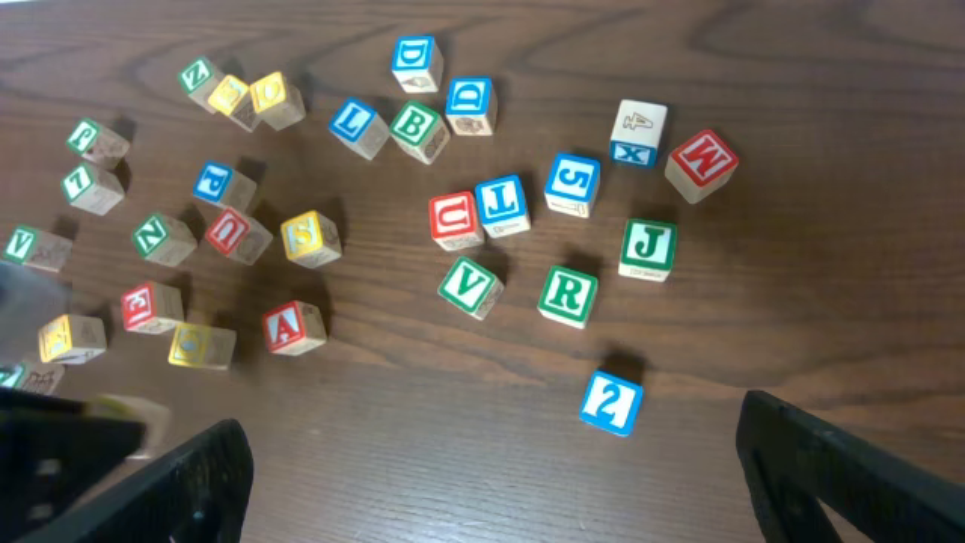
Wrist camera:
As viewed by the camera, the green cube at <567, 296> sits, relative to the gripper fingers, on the right.
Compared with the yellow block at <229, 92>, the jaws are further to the right in the image.
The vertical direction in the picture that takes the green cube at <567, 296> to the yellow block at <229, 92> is up.
